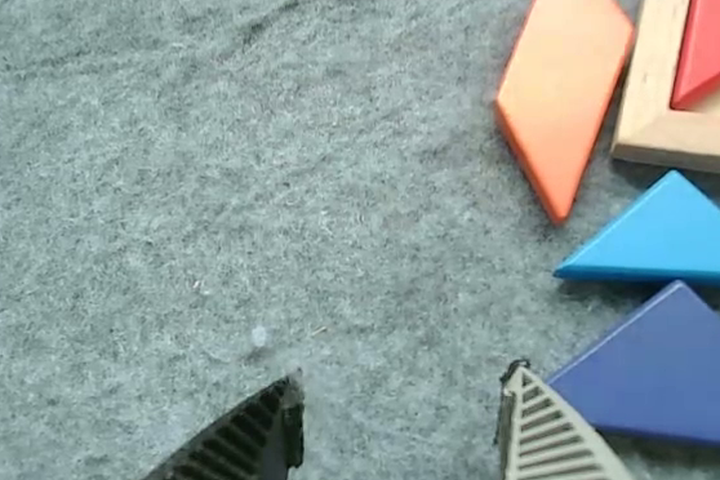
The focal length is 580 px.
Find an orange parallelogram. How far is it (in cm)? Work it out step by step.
Pixel: (564, 90)
Endpoints: (501, 77), (602, 115)
Size in the image = sqrt((602 - 501)**2 + (115 - 77)**2) = 108 px
Real size ~ 2.5 cm
Distance = focal length * real size / size in the image = 580 * 2.5 / 108 = 13.4 cm
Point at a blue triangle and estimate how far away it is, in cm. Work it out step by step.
Pixel: (665, 231)
Endpoints: (651, 280), (655, 182)
Size in the image = sqrt((655 - 651)**2 + (280 - 182)**2) = 98 px
Real size ~ 2.2 cm
Distance = focal length * real size / size in the image = 580 * 2.2 / 98 = 13.0 cm
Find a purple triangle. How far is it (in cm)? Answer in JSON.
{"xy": [658, 373], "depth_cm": 12.3}
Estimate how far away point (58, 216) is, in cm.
18.3
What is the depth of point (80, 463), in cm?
16.6
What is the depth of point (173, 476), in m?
0.10
